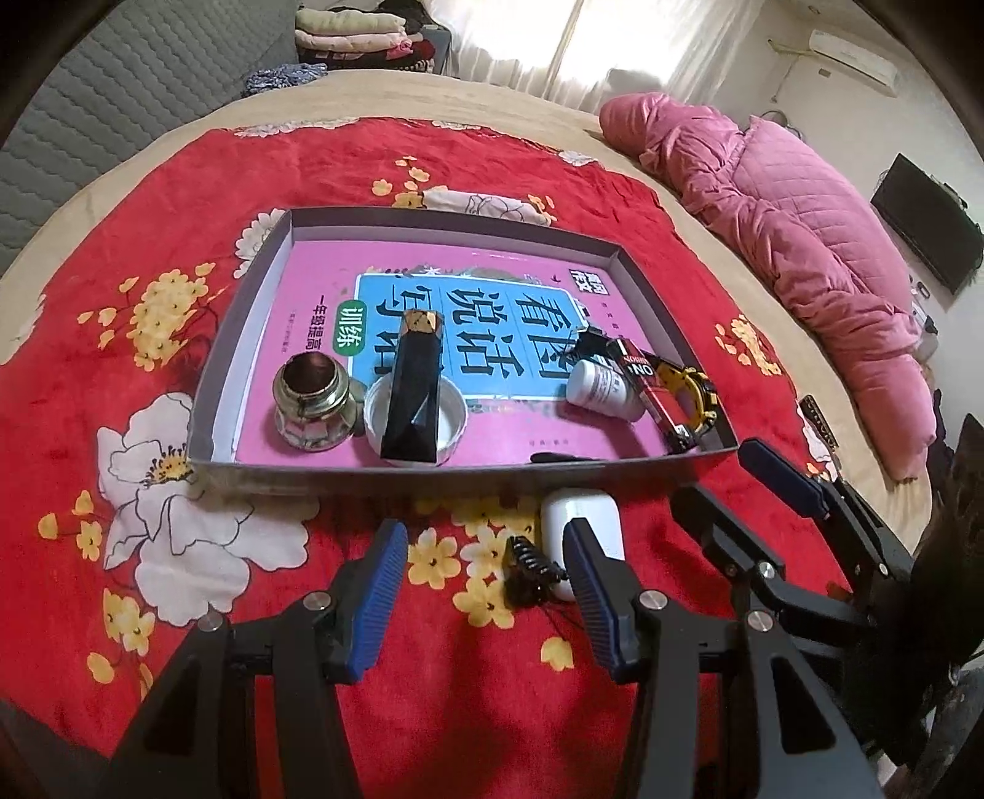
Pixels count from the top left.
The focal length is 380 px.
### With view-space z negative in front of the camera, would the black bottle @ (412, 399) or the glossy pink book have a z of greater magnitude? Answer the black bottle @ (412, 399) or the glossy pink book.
the glossy pink book

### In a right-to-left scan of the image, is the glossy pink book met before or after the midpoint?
after

